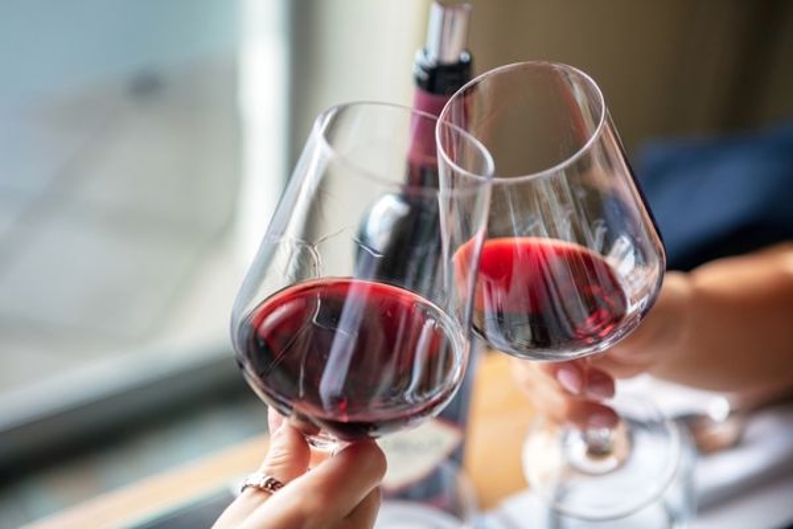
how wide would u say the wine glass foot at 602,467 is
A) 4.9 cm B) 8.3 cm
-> B)
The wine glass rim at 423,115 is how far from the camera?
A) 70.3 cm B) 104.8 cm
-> A)
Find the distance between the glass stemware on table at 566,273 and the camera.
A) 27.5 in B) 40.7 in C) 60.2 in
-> A)
